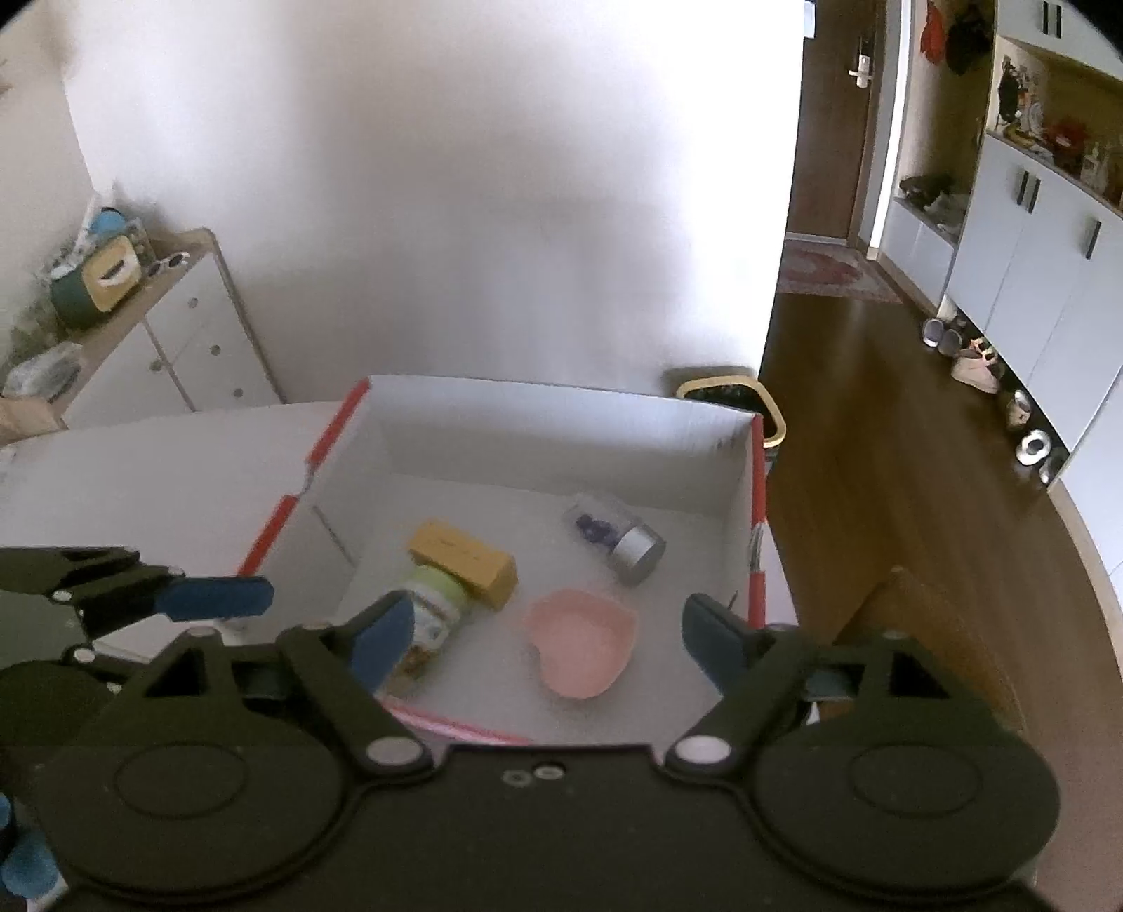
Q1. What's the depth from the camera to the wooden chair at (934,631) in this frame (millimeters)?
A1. About 290 mm.

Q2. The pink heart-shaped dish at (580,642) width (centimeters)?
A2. roughly 6.6 cm

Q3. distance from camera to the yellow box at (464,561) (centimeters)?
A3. Around 33.7 cm.

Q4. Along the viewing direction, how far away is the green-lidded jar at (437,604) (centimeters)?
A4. The camera is 30.7 cm from the green-lidded jar at (437,604).

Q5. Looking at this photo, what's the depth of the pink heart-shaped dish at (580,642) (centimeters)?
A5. Depth: 30.8 cm.

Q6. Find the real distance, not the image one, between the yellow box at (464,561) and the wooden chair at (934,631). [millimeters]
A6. Just about 341 mm.

